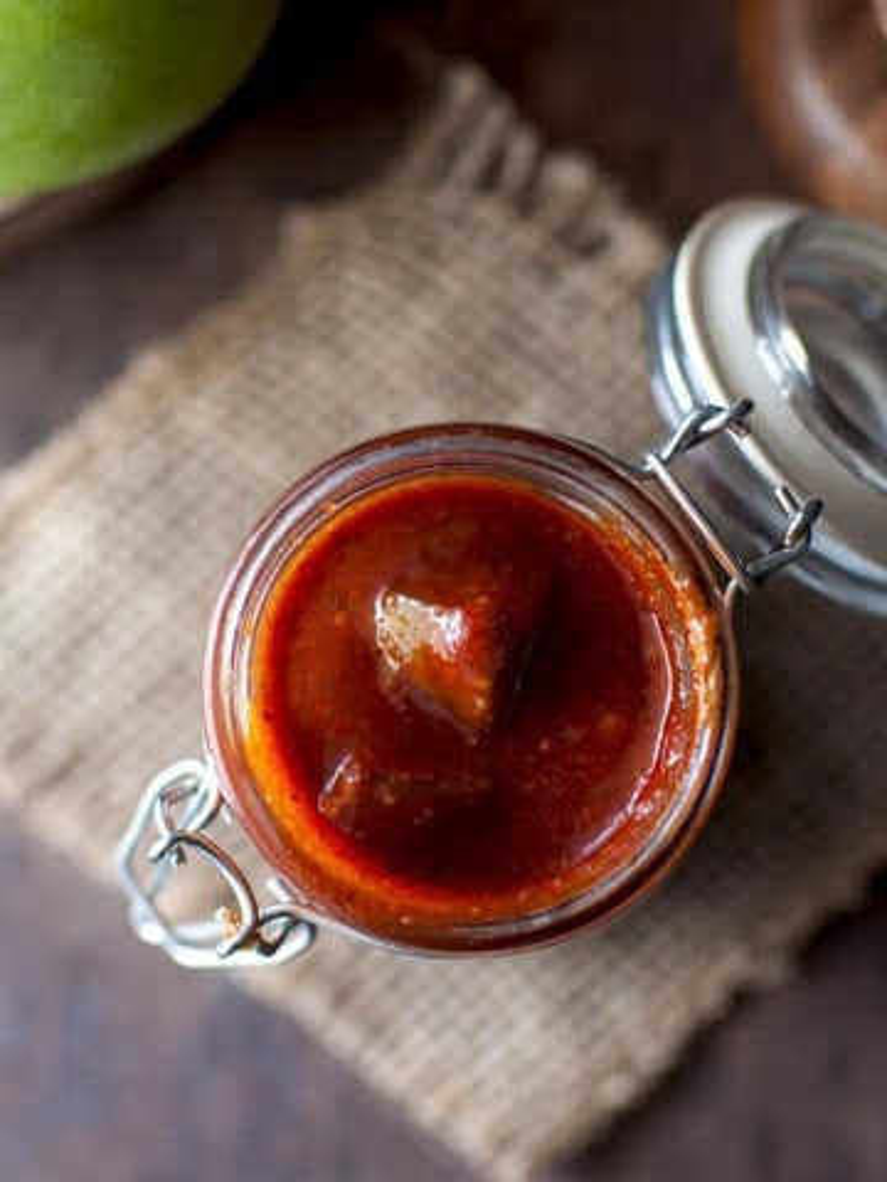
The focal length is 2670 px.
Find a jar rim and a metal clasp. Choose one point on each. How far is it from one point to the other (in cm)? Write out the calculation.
Jar rim: pixel (555, 483), depth ≈ 39.4 cm
Metal clasp: pixel (171, 850), depth ≈ 39.1 cm
Gap in the image plane ≈ 7.8 cm
Depth gap = 39.4 − 39.1 = 0.3 cm
Straight-line distance = √(gap in the image plane² + depth gap²) = √(7.8² + 0.3²) = 7.8 cm
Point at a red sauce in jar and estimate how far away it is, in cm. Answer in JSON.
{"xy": [469, 705], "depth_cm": 38.2}
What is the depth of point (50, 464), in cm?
45.8
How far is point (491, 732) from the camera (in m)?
0.387
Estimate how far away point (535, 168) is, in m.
0.470
